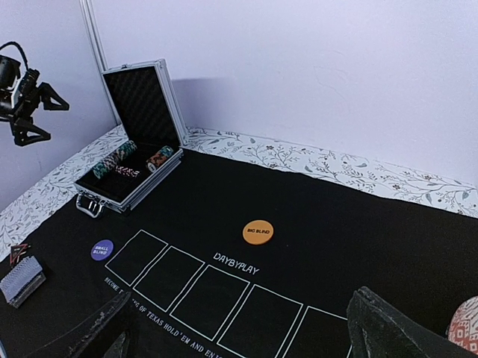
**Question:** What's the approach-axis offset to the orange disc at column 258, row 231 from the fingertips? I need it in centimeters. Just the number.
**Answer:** 25.7

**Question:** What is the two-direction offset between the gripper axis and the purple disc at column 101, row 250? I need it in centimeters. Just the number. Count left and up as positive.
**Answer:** [24.3, -19.5]

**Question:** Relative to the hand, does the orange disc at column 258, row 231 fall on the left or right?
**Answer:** right

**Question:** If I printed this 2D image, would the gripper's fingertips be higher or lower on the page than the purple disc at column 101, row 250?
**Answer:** lower

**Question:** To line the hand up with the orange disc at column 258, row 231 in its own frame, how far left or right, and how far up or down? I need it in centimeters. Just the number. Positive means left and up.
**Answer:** [-2.8, -15.7]

